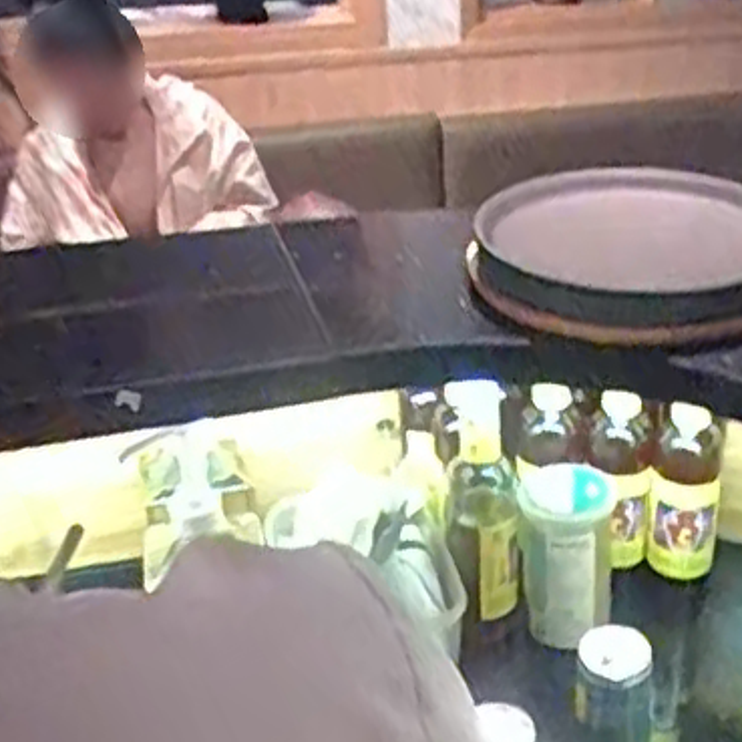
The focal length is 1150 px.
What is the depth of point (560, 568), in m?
1.033
